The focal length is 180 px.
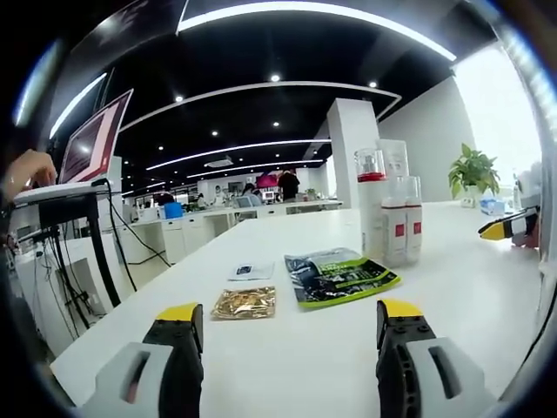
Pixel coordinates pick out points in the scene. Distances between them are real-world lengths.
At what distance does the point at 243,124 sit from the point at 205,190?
7.053 ft

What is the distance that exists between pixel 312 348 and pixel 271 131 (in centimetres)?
439.8

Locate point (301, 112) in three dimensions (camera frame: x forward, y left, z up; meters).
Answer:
(3.190, -0.295, 2.124)

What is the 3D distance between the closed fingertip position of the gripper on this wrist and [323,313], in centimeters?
5.5

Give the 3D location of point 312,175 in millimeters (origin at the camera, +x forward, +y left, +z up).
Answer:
(4946, -700, 1234)

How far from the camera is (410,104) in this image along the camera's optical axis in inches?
87.95

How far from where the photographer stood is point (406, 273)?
188mm

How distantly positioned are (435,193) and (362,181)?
9.521 ft

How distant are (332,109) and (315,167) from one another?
88.13 inches

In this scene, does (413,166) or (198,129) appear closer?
(413,166)

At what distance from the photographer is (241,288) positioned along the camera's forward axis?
21.1cm

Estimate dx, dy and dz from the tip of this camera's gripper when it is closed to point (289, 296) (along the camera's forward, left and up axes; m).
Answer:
(0.061, -0.005, -0.031)

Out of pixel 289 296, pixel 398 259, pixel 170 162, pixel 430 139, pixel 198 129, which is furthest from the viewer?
pixel 170 162

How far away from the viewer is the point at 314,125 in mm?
3774

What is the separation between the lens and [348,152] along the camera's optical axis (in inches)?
100.41

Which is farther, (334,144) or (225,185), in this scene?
(225,185)

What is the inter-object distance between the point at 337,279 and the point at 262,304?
0.093 meters

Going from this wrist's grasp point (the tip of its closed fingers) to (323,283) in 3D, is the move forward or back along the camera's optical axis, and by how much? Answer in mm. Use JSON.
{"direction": "forward", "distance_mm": 76}

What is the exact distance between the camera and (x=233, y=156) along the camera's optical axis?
15.239ft

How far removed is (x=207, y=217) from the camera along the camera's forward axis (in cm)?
251.2

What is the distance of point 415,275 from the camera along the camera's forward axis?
178mm

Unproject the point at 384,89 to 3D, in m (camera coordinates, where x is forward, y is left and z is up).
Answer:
(2.167, -1.631, 2.188)

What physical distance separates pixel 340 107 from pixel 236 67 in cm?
174.2

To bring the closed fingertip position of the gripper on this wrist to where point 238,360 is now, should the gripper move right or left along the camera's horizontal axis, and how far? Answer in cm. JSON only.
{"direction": "left", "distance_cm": 3.0}

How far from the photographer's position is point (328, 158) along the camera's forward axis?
470.0 centimetres

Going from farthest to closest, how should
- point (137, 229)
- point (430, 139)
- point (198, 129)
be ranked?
point (198, 129), point (137, 229), point (430, 139)

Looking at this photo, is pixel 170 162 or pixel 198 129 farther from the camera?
pixel 170 162
